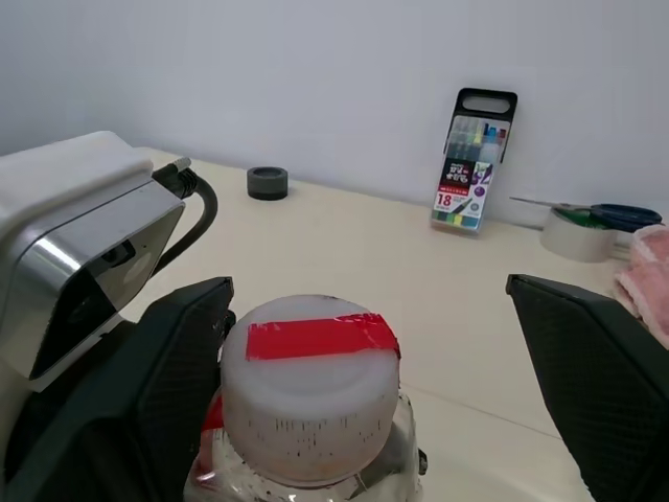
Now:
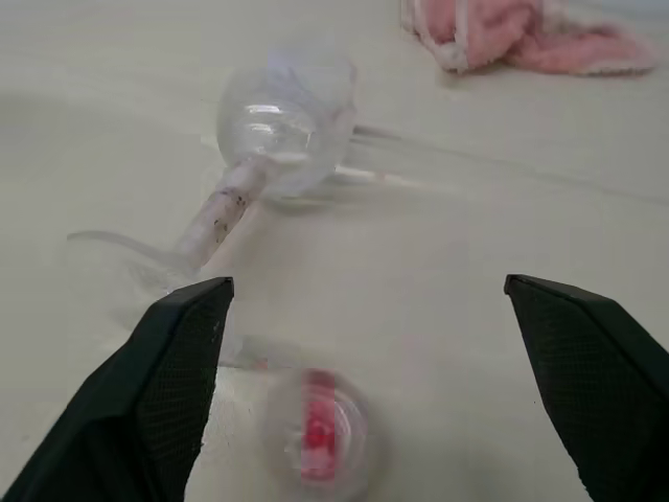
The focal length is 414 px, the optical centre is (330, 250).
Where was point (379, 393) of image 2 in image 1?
out of view
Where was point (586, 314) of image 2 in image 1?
on the gripper
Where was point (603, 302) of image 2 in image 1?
on the gripper
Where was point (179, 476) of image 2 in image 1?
on the gripper
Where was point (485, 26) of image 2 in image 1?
out of view
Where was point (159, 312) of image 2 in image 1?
on the gripper
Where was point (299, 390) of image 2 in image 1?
out of view
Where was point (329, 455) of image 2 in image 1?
out of view
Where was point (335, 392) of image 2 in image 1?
out of view
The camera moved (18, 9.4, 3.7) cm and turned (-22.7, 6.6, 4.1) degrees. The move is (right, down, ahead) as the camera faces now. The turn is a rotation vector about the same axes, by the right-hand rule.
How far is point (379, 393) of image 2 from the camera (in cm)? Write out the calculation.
Same point in image 1: out of view, so can't triangulate
Estimated depth ≈ 16.3 cm
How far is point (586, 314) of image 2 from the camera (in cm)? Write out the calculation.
Same point in image 1: it moves with the camera, so can't triangulate
Estimated depth ≈ 7.3 cm
